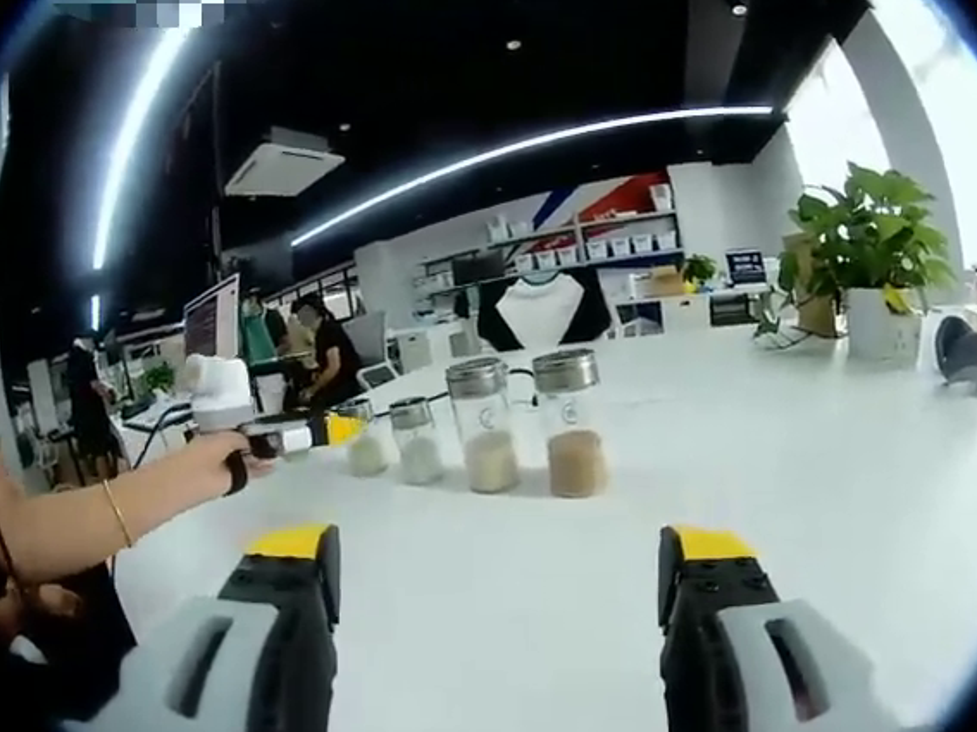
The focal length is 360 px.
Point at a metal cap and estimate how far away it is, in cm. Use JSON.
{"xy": [569, 369], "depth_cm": 27.9}
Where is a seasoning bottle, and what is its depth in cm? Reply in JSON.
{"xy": [474, 381], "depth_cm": 31.5}
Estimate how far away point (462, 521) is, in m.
0.295
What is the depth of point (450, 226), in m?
5.421
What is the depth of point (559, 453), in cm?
29.8
